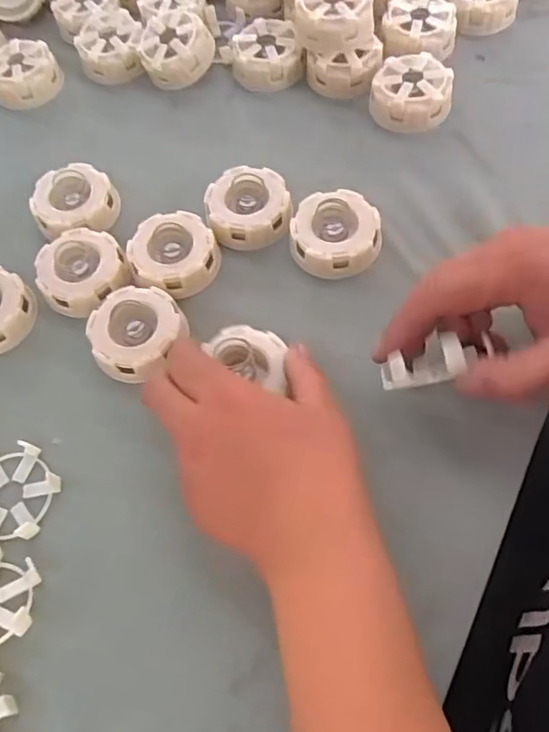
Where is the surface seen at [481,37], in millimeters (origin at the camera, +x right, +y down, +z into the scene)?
(178, -282, 482)

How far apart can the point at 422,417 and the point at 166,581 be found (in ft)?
0.572

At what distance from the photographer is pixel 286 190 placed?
0.403m

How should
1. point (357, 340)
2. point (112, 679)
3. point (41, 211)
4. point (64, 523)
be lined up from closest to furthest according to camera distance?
point (112, 679) < point (64, 523) < point (357, 340) < point (41, 211)

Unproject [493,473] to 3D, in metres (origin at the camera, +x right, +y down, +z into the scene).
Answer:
(0.124, 0.061, 0.318)

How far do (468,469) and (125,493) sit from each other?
20.0 centimetres

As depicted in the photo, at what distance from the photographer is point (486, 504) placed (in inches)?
12.26

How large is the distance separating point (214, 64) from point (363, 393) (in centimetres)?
33.0

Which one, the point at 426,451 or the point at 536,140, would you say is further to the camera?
the point at 536,140

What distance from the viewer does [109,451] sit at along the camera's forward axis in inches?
13.47

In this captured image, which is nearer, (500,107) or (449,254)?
(449,254)

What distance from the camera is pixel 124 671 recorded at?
288mm

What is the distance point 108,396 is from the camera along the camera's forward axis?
1.177 feet

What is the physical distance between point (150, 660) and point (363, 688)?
11.4 cm

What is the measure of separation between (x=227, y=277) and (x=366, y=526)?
0.201 meters

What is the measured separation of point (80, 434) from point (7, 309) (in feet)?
0.324

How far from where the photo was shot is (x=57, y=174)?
0.409 m

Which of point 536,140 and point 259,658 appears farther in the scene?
point 536,140

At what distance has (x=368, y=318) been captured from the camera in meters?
0.360

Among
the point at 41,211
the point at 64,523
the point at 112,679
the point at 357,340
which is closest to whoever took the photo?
the point at 112,679

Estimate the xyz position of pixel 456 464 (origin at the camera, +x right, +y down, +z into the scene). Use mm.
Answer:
(105, 57, 323)

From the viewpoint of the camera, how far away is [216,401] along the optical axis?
0.891 ft

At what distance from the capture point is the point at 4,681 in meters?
0.283
